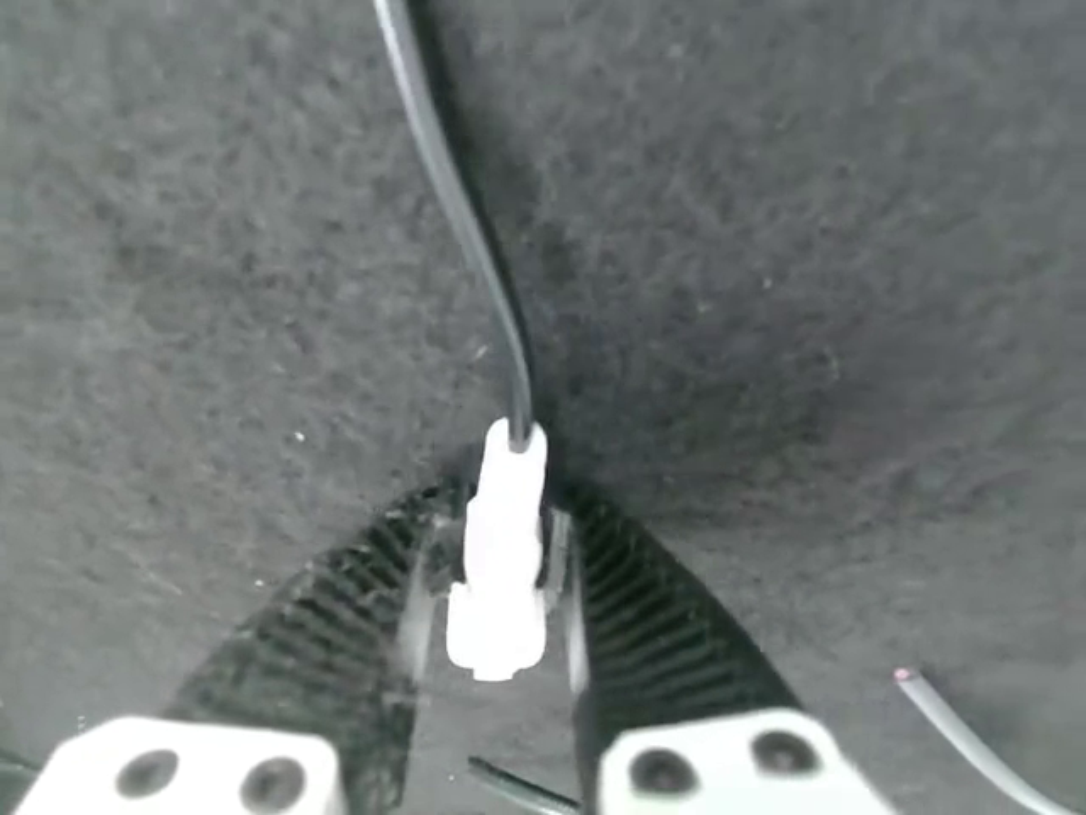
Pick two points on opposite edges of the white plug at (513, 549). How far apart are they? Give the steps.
Real size ~ 1.1 cm
Opposite edges: (464, 549), (542, 550)
Apparent size = sqrt((542 - 464)**2 + (550 - 549)**2) = 78 px
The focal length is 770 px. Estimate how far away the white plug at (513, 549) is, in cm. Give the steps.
Distance = focal length * real size / apparent size = 770 * 1.1 / 78 = 10.9 cm
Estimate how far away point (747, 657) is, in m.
0.090
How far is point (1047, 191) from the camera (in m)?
0.071
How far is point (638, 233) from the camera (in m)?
0.080
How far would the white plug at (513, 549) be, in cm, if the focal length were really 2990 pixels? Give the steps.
Distance = focal length * real size / apparent size = 2990 * 1.1 / 78 = 42.2 cm
